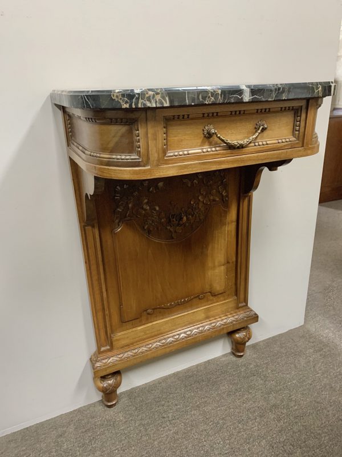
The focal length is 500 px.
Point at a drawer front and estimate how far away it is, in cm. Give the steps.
Location: (229, 125)
Edge pixels: (150, 137), (305, 121)
Size in pixels = sqrt((305 - 150)^2 + (137 - 121)^2) = 156 px
True size: about 35.2 cm
Distance = focal length * true size / size in pixels = 500 * 35.2 / 156 = 112.8 cm
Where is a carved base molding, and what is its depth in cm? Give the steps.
Location: (173, 341)
Edge pixels: (92, 368), (256, 314)
Size in pixels = sqrt((256 - 92)^2 + (368 - 314)^2) = 173 px
True size: about 54.0 cm
Distance = focal length * true size / size in pixels = 500 * 54.0 / 173 = 156.1 cm
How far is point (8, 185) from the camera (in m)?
1.30
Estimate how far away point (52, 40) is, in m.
1.24
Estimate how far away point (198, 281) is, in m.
1.58
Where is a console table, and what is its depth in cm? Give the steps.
Location: (174, 207)
Edge pixels: (106, 404), (220, 86)
Size in pixels = sqrt((220 - 106)^2 + (404 - 86)^2) = 338 px
True size: about 94.8 cm
Distance = focal length * true size / size in pixels = 500 * 94.8 / 338 = 140.2 cm
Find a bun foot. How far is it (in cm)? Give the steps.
Location: (109, 388)
Edge pixels: (108, 407), (110, 373)
Size in pixels = sqrt((110 - 108)^2 + (407 - 373)^2) = 34 px
True size: about 10.4 cm
Distance = focal length * true size / size in pixels = 500 * 10.4 / 34 = 152.9 cm
